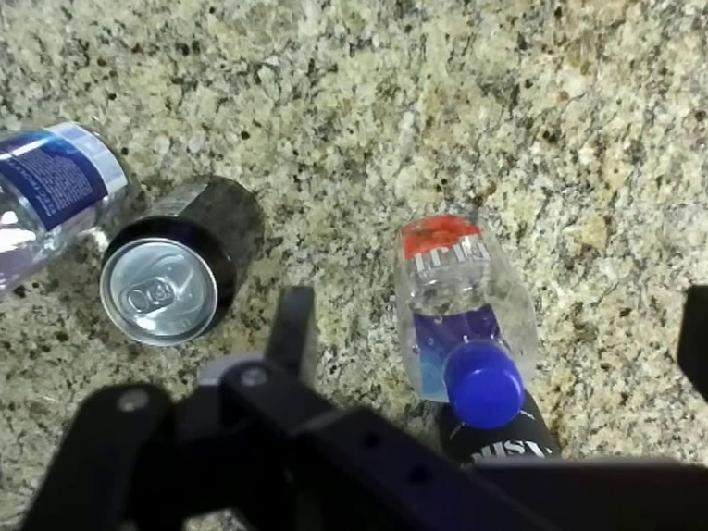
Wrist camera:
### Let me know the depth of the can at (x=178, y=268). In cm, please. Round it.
32

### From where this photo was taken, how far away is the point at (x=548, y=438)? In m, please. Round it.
0.41

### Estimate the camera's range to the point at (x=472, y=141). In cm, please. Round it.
41

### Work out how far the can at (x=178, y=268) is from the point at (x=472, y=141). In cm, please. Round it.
20

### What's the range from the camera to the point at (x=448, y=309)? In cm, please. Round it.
31

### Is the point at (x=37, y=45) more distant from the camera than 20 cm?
yep

